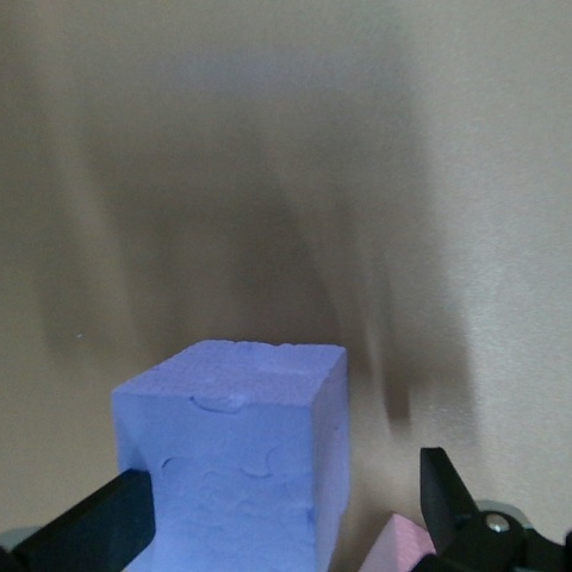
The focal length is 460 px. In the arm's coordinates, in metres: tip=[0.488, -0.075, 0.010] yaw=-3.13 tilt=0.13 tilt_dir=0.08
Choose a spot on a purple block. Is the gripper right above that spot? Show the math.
Purple block: at (235, 426)
Where the gripper would land: (285, 455)
Gap right in the picture ≈ -0.006 m
Gap up in the picture ≈ 0.028 m
Picture right, in the arm's axes = (cos(yaw), sin(yaw)) = (cos(-3.13), sin(-3.13)) = (-1.000, -0.012)
Picture up, in the arm's axes = (-sin(yaw), cos(yaw)) = (0.012, -1.000)
Move = gap right × picture right + gap up × picture up = -0.006 × (-1.000, -0.012) + 0.028 × (0.012, -1.000) = (0.006, -0.028) m
Goal = tip + move = (0.488, -0.075) + (0.006, -0.028) = (0.494, -0.103) m
Length of the move = √(0.006² + (-0.028)²) = 0.029 m
Lined up (within 0.02 m)? 0.029 ≥ 0.02, so no
